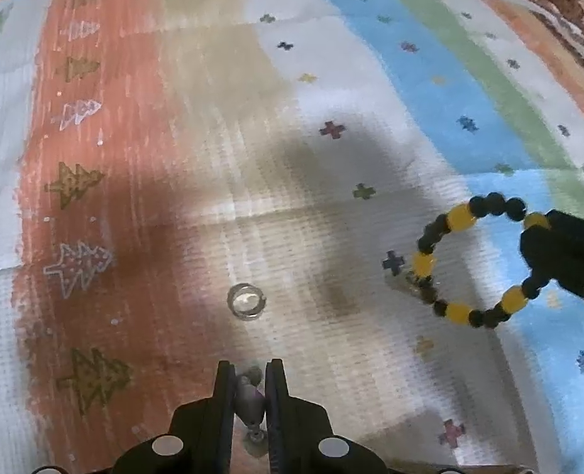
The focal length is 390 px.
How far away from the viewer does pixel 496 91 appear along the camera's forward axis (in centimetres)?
37.2

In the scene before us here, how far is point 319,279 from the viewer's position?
0.23 meters

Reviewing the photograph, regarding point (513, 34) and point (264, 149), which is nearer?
point (264, 149)

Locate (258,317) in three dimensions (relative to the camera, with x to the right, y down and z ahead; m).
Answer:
(-0.018, 0.045, 0.209)

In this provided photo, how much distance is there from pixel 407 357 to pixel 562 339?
0.470ft

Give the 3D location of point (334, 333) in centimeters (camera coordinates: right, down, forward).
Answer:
(2.4, 5.4, 21.4)

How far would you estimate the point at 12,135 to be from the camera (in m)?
0.24

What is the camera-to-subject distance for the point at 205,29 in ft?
1.07

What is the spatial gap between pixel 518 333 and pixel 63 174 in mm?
334

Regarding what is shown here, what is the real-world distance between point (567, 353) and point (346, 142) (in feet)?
0.78

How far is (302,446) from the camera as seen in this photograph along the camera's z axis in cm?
7.9

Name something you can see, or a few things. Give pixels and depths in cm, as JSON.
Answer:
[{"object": "striped cloth", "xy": [180, 149], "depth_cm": 25.5}]

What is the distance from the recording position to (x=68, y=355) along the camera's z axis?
0.18m

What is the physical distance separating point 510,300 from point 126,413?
196 mm

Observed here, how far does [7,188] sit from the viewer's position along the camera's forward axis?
216 millimetres

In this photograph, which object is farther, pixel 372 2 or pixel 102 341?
pixel 372 2

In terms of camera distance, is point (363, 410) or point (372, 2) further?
point (372, 2)

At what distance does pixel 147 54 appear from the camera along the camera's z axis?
0.30m
